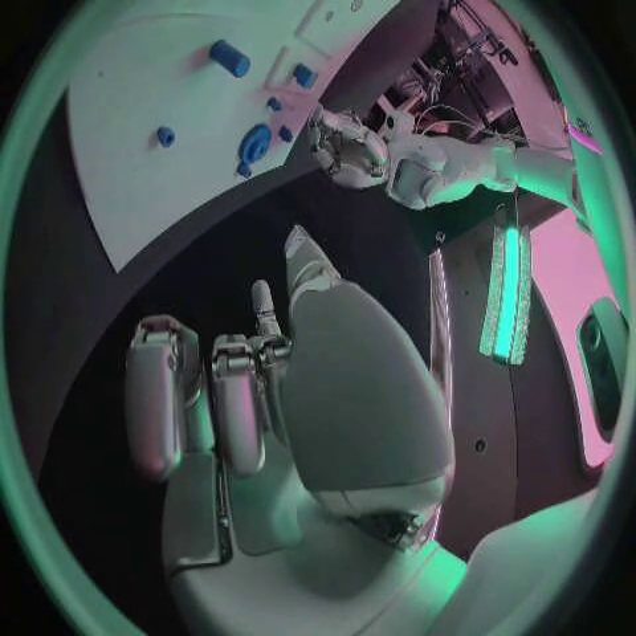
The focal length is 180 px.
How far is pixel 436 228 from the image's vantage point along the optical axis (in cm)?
224.1

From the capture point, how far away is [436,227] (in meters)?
2.235

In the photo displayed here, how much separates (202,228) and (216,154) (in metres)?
0.156

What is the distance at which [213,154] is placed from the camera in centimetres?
17.8

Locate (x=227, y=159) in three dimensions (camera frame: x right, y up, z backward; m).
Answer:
(-0.131, 0.191, -0.210)

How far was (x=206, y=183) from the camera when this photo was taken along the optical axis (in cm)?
20.9

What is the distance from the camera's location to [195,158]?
15.4 cm

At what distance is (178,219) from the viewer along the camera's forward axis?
206 millimetres

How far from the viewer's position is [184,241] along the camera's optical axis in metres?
0.275

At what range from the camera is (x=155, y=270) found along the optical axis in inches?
9.40

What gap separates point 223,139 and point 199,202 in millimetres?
94

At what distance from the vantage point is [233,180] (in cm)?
27.0

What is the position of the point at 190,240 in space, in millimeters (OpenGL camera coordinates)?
(-243, 121, -288)

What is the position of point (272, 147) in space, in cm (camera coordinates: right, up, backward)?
(-8.2, 26.9, -28.6)
